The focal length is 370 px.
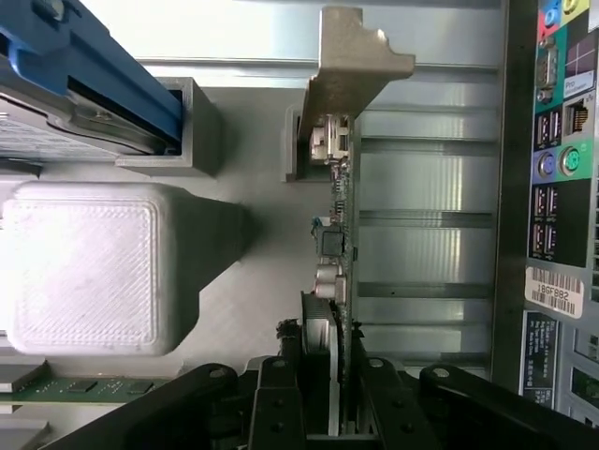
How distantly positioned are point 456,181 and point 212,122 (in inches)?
5.20

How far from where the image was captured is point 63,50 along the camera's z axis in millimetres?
76

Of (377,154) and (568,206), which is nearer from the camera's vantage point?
(568,206)

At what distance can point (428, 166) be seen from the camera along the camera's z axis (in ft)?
0.654

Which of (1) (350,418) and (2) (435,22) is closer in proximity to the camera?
(1) (350,418)

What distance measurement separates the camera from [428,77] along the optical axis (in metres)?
0.197

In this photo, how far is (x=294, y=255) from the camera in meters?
0.198

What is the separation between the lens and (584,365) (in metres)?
0.173

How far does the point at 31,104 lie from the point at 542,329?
229 mm

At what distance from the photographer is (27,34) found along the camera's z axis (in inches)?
2.57

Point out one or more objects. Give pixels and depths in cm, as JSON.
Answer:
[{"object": "gpu", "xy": [339, 235], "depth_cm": 13.3}]

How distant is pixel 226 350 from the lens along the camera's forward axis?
0.657 ft

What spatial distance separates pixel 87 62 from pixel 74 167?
12.4 cm

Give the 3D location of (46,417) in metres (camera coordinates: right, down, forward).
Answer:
(-0.139, 0.103, 0.200)

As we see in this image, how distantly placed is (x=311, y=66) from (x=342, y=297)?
0.131m

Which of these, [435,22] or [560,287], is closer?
[560,287]

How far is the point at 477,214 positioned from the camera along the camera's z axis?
7.89 inches

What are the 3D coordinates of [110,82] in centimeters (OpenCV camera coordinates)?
(-5.0, -3.9, 9.8)
